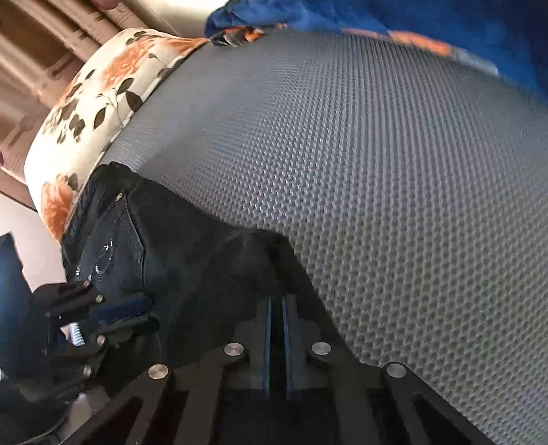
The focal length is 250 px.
### Relative to the camera, is the spot at (x=216, y=270) nearer than the spot at (x=375, y=66)? Answer in JSON.
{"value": true}

### please estimate depth for the spot at (x=406, y=196)
Report lengths in mm. Answer in JSON.
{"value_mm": 127}

### Where along the depth axis is the spot at (x=234, y=306), counting from the camera? Report lengths in mm. Answer in JSON.
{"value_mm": 132}

### is the spot at (x=424, y=369) behind the spot at (x=87, y=178) depth-wise
Answer in JSON.
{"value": false}

### From where this photo was taken, how far away is the spot at (x=282, y=176)? Report lengths in mm. Answer in JSON.
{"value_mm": 175}

### Next, the distance between the spot at (x=424, y=369) and the spot at (x=406, y=196). Report lengths in mm. Answer in JSON.
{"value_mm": 96}

